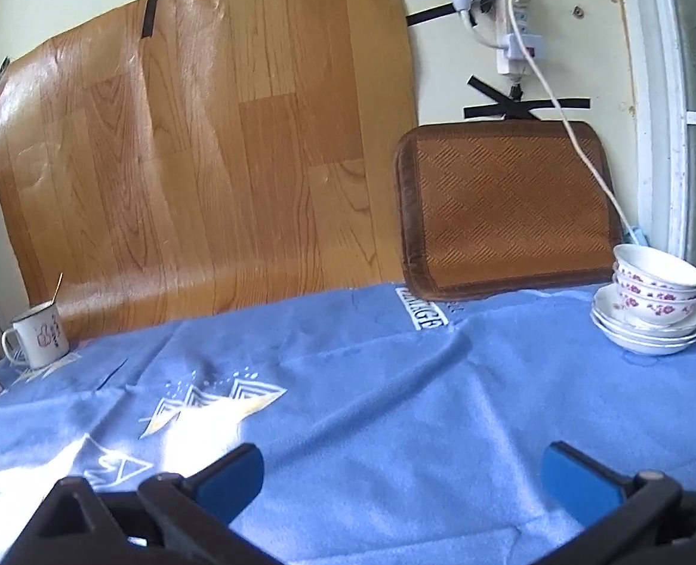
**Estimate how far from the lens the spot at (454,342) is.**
0.395 m

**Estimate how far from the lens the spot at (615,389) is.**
0.293 m

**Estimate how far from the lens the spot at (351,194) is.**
0.687 m

